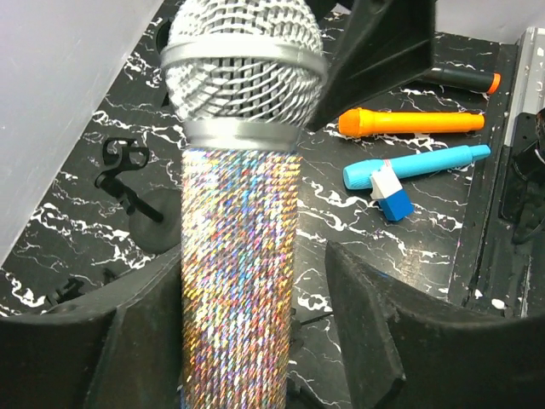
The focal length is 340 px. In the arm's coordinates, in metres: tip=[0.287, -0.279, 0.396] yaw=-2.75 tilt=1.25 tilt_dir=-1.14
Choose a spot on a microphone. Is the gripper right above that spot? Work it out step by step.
Microphone: at (244, 66)
Going straight down, the gripper lands at: (262, 247)
Offset right in the image ≈ 0.003 m
Offset up in the image ≈ 0.031 m
Image right, in the arm's axes = (cos(yaw), sin(yaw)) = (cos(-2.75), sin(-2.75)) = (-0.924, -0.382)
Image up, in the arm's axes = (-sin(yaw), cos(yaw)) = (0.382, -0.924)
Move = offset right × image right + offset up × image up = 0.003 × (-0.924, -0.382) + 0.031 × (0.382, -0.924) = (0.009, -0.030) m
Goal = tip + move = (0.287, -0.279) + (0.009, -0.030) = (0.296, -0.309) m
Distance to move = √(0.009² + (-0.030)²) = 0.031 m
Lined up (within 0.02 m)? 0.031 ≥ 0.02, so no
